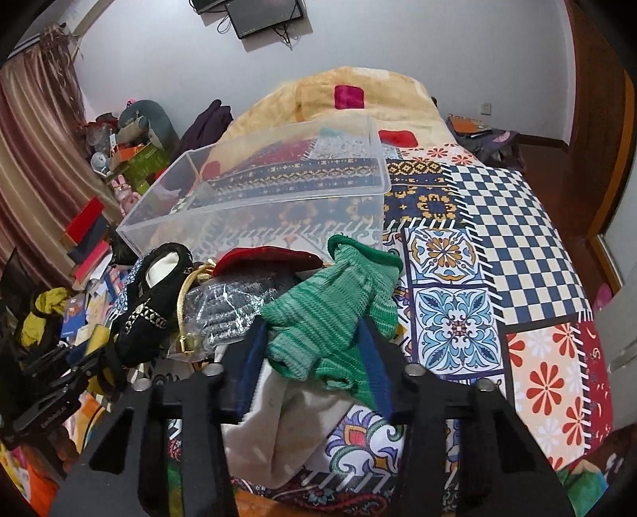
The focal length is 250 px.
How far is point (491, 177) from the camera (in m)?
0.233
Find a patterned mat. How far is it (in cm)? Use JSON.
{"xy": [498, 247], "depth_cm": 17.6}
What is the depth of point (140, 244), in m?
0.210
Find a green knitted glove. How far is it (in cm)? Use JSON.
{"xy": [335, 302], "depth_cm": 12.3}
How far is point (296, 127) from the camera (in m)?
0.258
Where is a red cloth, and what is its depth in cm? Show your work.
Position in the image: (267, 259)
Endpoints: (217, 262), (318, 256)
Span in pixels = √((318 - 217)² + (262 - 256)²) = 101 px
Real span ≈ 6.6 cm
Distance = focal length × real span / span in pixels = 250 × 6.6 / 101 = 16.3 cm
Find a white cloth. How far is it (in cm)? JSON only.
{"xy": [275, 430], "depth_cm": 10.3}
